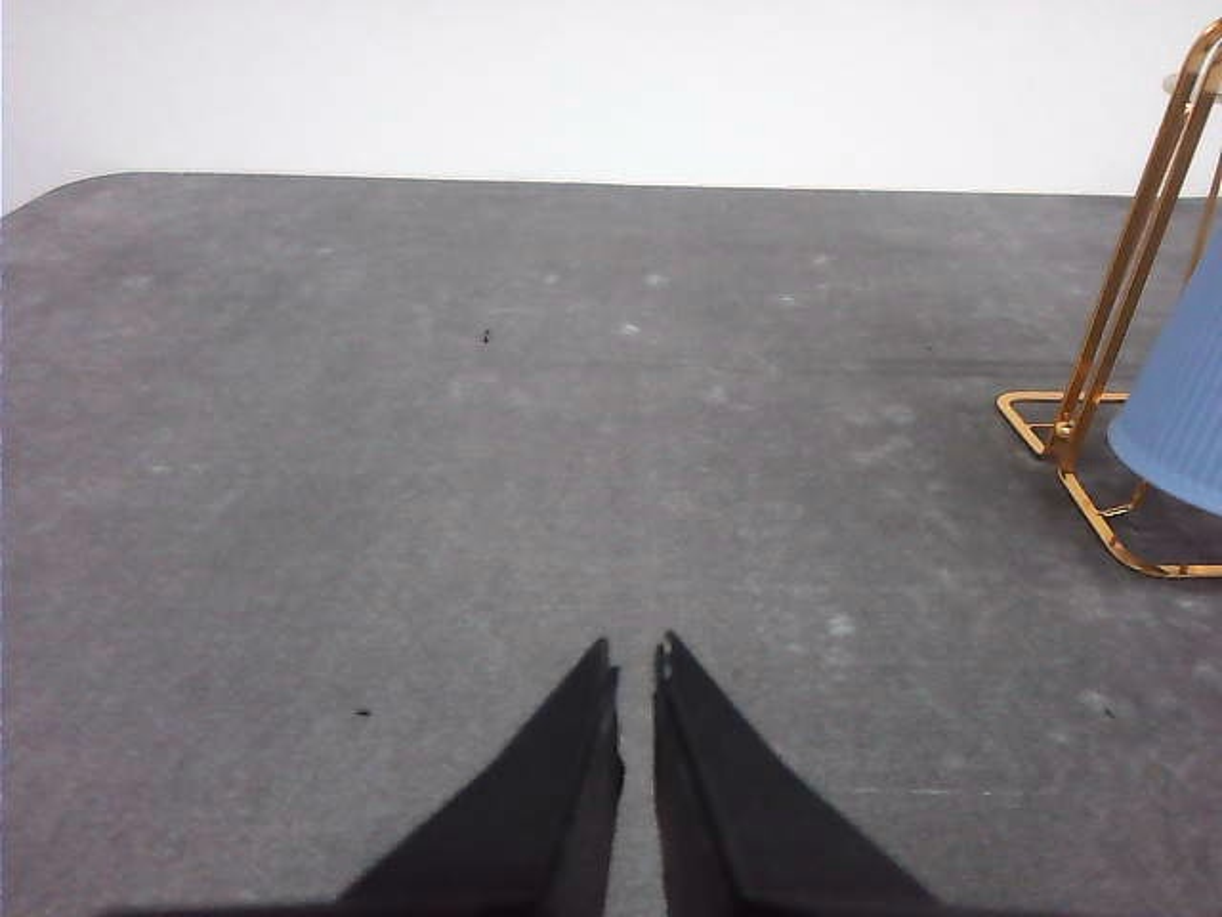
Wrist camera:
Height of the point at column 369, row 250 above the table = 0 cm
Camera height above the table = 20 cm
